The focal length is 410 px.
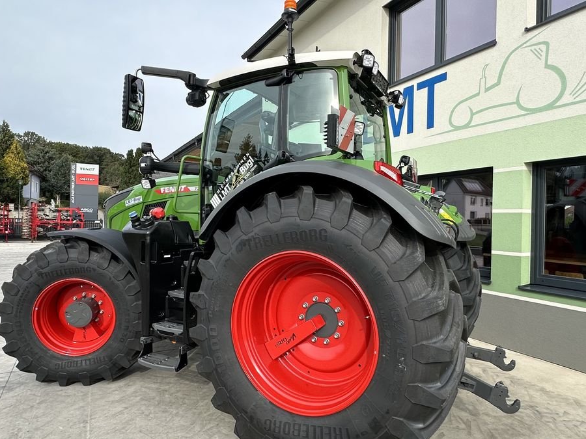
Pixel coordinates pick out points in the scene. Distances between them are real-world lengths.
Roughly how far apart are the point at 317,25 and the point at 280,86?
579cm

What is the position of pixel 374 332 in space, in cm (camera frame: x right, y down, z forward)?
(37, 51, 184)

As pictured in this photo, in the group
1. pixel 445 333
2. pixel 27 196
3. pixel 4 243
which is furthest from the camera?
pixel 27 196

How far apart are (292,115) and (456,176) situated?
3.26 m

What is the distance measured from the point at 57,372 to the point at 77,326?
345mm

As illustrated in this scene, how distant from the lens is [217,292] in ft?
6.97

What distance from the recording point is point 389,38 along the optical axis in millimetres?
6097

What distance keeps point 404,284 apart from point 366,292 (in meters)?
0.18

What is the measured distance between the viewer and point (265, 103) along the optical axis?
8.81 feet

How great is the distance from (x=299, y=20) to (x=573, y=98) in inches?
208

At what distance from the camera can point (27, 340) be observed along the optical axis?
9.63 ft

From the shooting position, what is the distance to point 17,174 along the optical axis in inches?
1342

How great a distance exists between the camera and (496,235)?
4401 millimetres

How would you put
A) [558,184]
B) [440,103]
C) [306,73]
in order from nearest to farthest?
1. [306,73]
2. [558,184]
3. [440,103]

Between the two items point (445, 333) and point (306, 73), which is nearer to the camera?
point (445, 333)

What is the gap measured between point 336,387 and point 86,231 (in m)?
2.24

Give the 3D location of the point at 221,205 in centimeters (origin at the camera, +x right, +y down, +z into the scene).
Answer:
(-39, -8, 218)

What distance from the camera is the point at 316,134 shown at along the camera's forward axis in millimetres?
2501

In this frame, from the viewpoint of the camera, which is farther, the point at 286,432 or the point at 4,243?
the point at 4,243

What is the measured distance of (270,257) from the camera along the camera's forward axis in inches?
79.8

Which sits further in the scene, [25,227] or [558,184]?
[25,227]

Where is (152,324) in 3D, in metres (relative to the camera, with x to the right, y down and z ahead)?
(-0.94, 0.71, 2.71)

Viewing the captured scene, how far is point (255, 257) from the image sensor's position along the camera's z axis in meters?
2.06
